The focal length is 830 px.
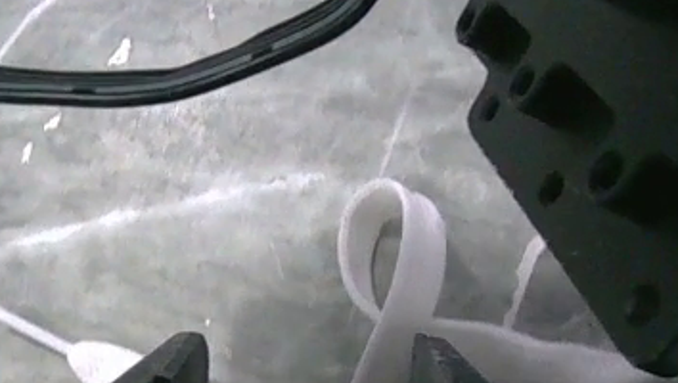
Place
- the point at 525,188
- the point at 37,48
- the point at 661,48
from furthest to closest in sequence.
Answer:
the point at 37,48, the point at 525,188, the point at 661,48

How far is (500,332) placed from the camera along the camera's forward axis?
0.164 metres

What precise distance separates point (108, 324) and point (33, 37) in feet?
0.230

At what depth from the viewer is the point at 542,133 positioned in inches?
3.51

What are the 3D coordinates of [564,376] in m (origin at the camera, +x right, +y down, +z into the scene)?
(0.044, 0.036, 0.160)

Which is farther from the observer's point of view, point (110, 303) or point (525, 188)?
point (110, 303)

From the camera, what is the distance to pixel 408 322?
0.166 meters

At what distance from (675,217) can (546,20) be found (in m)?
0.028

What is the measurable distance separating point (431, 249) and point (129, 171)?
0.221ft

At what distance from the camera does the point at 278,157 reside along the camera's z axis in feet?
0.587

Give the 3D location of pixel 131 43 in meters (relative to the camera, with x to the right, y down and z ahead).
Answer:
(-0.047, -0.033, 0.190)

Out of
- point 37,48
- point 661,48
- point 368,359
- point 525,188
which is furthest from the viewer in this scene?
point 37,48

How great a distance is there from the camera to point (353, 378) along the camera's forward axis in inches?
6.42

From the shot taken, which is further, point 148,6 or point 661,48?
point 148,6

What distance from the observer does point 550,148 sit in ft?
0.285

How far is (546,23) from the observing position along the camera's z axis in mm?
86

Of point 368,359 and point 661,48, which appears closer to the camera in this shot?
point 661,48

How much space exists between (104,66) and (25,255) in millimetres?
46

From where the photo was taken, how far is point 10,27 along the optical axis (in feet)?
0.637

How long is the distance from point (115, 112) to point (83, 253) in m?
0.033

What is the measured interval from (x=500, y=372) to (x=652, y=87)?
103 mm

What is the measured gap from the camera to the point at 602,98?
0.081 meters

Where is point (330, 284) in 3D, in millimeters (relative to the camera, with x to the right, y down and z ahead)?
(-2, 19, 169)
